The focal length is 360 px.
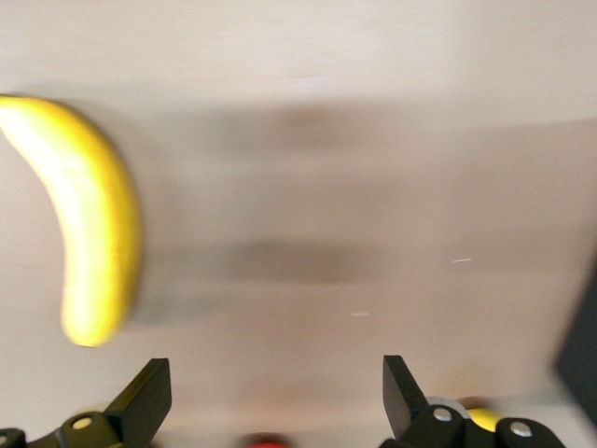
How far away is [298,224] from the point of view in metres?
0.265

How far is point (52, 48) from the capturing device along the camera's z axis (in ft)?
0.736

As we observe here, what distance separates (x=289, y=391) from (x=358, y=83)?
0.264 meters

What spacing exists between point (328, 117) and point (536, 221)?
0.168 metres

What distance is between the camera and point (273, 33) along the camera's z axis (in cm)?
21.8

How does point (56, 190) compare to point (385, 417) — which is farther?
point (385, 417)

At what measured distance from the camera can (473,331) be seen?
0.297 metres

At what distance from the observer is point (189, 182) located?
25.5 centimetres

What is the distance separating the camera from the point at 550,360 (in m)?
0.305

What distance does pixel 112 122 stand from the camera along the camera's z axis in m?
0.241

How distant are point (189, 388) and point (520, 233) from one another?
30.8cm

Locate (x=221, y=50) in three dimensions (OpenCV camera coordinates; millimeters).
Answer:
(-49, -110, 222)

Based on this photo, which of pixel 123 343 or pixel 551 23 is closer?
pixel 551 23

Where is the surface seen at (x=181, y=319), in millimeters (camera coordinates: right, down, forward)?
(-100, 76, 301)

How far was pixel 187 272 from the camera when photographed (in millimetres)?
283

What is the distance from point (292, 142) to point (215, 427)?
283mm

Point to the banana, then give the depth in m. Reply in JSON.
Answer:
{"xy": [89, 225], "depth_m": 0.232}

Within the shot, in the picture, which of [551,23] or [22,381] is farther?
[22,381]
